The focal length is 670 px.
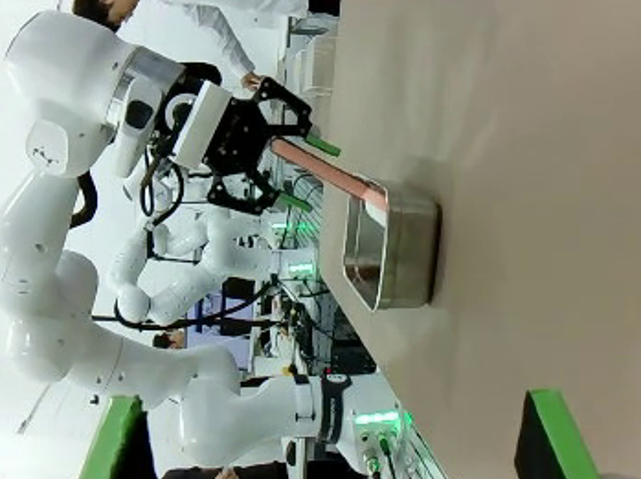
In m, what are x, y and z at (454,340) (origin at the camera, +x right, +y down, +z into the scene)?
(0.120, 0.091, 0.585)

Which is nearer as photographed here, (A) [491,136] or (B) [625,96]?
(B) [625,96]

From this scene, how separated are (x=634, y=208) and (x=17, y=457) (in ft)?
13.306

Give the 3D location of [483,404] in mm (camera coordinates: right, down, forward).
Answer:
(130, 132, 510)

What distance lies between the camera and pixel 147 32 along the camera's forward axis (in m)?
4.576

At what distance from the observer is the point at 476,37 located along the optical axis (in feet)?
1.835

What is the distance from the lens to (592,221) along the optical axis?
37.7cm

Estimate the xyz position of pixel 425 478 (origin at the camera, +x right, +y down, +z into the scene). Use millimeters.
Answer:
(169, 392, 1035)

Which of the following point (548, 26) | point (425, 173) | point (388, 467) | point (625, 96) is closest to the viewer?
point (625, 96)

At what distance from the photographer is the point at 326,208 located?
1221 mm

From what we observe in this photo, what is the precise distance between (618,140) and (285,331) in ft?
7.814

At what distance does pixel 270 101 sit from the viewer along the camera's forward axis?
68.5cm

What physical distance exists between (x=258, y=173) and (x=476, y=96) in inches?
9.34

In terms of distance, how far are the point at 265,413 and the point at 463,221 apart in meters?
0.636

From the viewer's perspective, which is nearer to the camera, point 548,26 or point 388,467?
point 548,26

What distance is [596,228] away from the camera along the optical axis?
37.2 centimetres

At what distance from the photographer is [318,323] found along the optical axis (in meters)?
2.287

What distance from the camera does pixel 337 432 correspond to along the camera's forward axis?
3.728 ft

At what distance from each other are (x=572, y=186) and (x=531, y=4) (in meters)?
0.151

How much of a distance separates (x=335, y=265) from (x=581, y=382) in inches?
29.73

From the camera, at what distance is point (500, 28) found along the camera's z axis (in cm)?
51.2

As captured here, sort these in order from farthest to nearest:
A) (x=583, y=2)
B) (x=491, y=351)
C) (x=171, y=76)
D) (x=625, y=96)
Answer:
(x=171, y=76) → (x=491, y=351) → (x=583, y=2) → (x=625, y=96)

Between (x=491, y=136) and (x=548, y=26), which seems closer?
(x=548, y=26)
